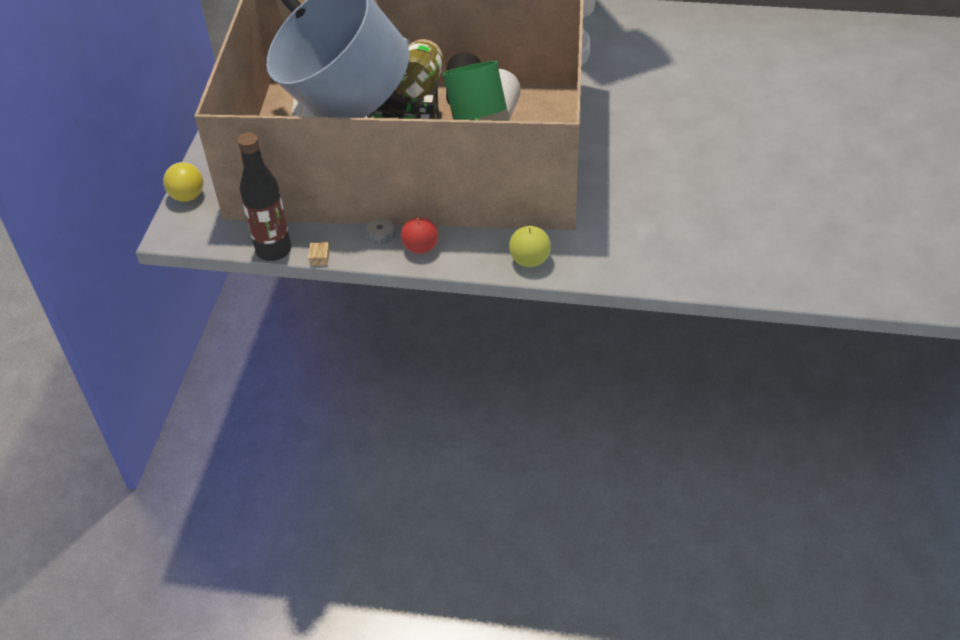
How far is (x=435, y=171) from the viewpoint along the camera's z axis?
1831mm

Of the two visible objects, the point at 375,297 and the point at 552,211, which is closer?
the point at 552,211

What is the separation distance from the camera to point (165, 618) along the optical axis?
2.255 meters

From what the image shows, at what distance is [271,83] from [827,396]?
1.388 m

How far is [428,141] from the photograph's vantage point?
178.6 centimetres

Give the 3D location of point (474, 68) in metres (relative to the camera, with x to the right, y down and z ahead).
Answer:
(-0.009, -0.414, 1.881)

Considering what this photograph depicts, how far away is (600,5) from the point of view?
92.35 inches

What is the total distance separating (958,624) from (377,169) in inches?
55.33

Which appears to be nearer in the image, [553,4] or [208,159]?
[208,159]

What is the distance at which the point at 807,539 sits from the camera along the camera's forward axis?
232.4 centimetres

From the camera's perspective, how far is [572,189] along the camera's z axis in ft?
6.025

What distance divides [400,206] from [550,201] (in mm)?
249

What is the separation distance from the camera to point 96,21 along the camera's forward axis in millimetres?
2095

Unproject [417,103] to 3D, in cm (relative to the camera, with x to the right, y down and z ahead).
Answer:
(-11.2, -38.7, 203.9)

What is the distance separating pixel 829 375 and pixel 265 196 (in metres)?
1.439

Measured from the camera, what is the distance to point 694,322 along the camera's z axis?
2729mm

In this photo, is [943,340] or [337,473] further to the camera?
[943,340]
